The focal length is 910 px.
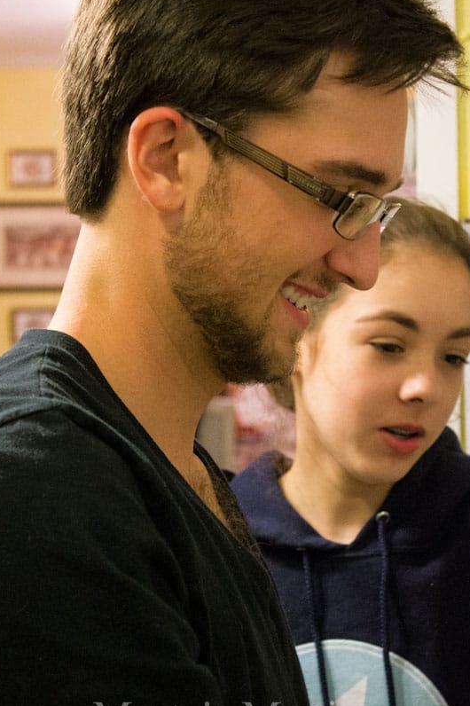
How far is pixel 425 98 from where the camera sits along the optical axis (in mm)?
1620

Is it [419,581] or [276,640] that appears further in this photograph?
[419,581]

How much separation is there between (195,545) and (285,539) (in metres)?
0.62

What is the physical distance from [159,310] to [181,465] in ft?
0.57

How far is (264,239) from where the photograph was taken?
0.78 meters

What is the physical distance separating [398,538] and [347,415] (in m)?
0.19

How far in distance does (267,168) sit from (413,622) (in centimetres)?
71

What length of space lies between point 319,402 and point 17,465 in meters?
0.74

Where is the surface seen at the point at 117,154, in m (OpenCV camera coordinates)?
(-0.11, -0.18, 0.81)

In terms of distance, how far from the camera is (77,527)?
1.81ft

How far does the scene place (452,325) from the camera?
4.02 ft

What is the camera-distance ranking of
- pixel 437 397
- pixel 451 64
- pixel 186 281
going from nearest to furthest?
pixel 186 281, pixel 451 64, pixel 437 397

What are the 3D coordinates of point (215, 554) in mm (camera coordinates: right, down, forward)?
(-15, 163, 735)

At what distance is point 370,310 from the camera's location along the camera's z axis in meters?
1.22

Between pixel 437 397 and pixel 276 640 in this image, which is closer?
pixel 276 640

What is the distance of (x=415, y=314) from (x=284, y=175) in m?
0.49

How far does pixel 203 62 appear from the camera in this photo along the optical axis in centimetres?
77

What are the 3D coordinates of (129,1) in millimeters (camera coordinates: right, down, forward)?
(-91, -305, 780)

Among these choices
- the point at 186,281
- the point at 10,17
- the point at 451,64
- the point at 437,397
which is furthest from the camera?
the point at 10,17

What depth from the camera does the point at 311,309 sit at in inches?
50.5

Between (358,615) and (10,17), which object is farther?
(10,17)

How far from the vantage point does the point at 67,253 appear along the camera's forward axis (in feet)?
15.3

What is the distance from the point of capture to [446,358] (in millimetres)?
1249
